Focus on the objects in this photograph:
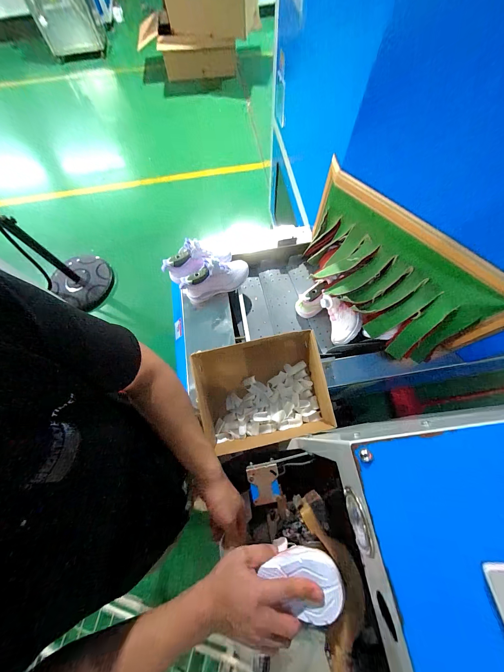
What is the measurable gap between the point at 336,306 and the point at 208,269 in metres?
0.403

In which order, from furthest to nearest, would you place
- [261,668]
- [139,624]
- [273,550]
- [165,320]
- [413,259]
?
[165,320] > [261,668] > [413,259] > [273,550] > [139,624]

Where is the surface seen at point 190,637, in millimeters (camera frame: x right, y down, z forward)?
(-80, 389, 323)

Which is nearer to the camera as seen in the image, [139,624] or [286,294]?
[139,624]

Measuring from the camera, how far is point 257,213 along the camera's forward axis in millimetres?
2093

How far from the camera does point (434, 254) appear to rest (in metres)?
0.610

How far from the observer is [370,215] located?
67.3cm

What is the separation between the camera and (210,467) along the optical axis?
1.454ft

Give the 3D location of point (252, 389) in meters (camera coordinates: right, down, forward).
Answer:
(0.003, 0.153, 0.710)

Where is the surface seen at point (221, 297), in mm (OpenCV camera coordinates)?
(-103, -130, 853)

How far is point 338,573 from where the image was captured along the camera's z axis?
348mm

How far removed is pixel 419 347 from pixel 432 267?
9.09 inches

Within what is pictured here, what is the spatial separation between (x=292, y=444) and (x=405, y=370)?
42.2cm

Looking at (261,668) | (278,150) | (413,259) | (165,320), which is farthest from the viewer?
(165,320)

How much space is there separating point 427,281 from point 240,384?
1.859ft

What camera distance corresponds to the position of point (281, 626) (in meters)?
0.332

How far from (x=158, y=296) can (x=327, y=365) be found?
81.01 inches

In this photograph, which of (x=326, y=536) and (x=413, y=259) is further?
(x=413, y=259)

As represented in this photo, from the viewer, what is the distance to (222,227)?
2.342 metres

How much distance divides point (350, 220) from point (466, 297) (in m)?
0.357

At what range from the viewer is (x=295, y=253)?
3.018ft

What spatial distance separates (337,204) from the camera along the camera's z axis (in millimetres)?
729

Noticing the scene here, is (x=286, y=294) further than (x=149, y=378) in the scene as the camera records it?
Yes
